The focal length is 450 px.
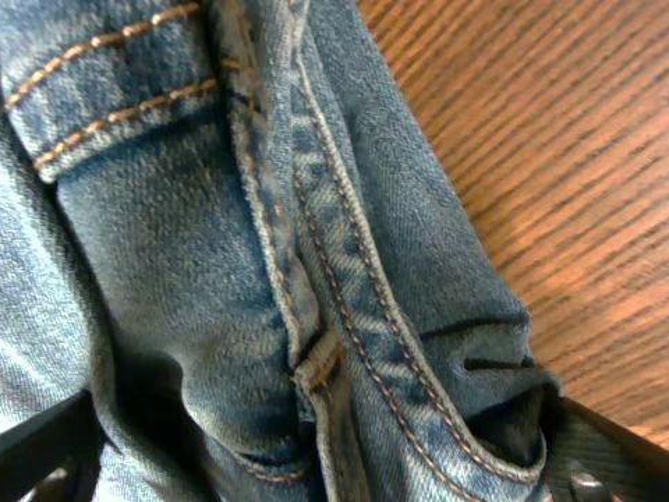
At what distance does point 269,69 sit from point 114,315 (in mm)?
52

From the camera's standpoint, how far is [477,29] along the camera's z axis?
0.078 metres

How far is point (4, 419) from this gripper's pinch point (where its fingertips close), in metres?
0.087

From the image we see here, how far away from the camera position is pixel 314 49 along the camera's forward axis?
0.251 feet

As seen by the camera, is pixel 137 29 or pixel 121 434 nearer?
pixel 137 29

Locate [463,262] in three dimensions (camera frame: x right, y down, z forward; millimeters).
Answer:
(24, 2, 85)

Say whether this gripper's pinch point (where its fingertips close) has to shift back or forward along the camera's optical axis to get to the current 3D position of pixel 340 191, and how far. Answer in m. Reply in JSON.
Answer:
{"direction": "back", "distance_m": 0.017}

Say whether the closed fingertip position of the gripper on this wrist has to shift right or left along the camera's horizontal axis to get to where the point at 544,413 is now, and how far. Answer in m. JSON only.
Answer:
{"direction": "right", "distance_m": 0.044}

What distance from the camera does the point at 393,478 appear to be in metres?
0.083

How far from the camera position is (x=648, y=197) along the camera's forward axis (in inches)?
3.24

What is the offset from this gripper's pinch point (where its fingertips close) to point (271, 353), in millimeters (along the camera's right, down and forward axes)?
(-10, -17, -16)

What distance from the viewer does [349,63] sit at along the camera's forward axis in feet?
0.257

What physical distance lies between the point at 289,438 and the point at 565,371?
0.197ft

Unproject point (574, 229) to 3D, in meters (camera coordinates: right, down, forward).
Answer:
(0.046, -0.004, 0.087)

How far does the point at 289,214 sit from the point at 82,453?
62mm

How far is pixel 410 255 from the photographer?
0.084 m

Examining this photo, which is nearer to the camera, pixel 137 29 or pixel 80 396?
pixel 137 29

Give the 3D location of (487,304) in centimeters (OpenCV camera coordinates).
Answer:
(2.9, 1.0, 8.7)

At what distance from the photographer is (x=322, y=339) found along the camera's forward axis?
0.265 ft

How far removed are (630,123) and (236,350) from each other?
0.260 ft

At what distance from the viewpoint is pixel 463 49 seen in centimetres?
8.0

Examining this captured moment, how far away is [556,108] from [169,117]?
6.6 cm

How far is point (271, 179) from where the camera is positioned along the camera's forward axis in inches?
2.85

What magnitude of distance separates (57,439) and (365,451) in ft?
0.179
